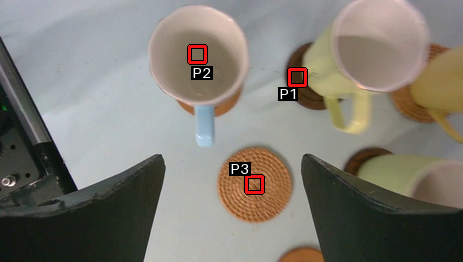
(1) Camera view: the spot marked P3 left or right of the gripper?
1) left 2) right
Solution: 2
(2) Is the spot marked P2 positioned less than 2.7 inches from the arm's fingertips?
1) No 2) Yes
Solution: 1
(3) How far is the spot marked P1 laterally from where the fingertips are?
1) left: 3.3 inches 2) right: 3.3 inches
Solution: 2
